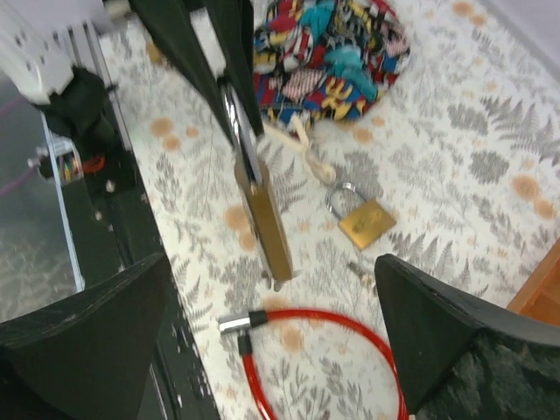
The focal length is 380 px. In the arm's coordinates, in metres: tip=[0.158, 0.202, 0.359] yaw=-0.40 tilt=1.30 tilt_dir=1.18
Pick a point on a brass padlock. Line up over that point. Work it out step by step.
Brass padlock: at (367, 222)
Where the gripper would land: (293, 345)
Offset right in the image ≈ 0.108 m
Offset up in the image ≈ 0.158 m
Image right, in the arm's axes = (cos(yaw), sin(yaw)) = (cos(-0.40), sin(-0.40)) = (0.921, -0.389)
Image up, in the arm's axes = (-sin(yaw), cos(yaw)) = (0.389, 0.921)
Move = offset right · image right + offset up · image up = 0.108 · (0.921, -0.389) + 0.158 · (0.389, 0.921) = (0.161, 0.104) m
New position = tip + move = (0.158, 0.202) + (0.161, 0.104) = (0.319, 0.306) m
Distance to move = √(0.161² + 0.104²) = 0.192 m
Already lined up (within 0.02 m)? 0.192 ≥ 0.02, so no
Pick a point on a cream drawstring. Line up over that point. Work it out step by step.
Cream drawstring: at (321, 170)
Where the gripper would land: (293, 345)
Offset right in the image ≈ 0.049 m
Offset up in the image ≈ 0.250 m
Image right, in the arm's axes = (cos(yaw), sin(yaw)) = (cos(-0.40), sin(-0.40)) = (0.921, -0.389)
Image up, in the arm's axes = (-sin(yaw), cos(yaw)) = (0.389, 0.921)
Move = offset right · image right + offset up · image up = 0.049 · (0.921, -0.389) + 0.250 · (0.389, 0.921) = (0.142, 0.211) m
New position = tip + move = (0.158, 0.202) + (0.142, 0.211) = (0.300, 0.413) m
Distance to move = √(0.142² + 0.211²) = 0.254 m
Already lined up (within 0.02 m)? 0.254 ≥ 0.02, so no
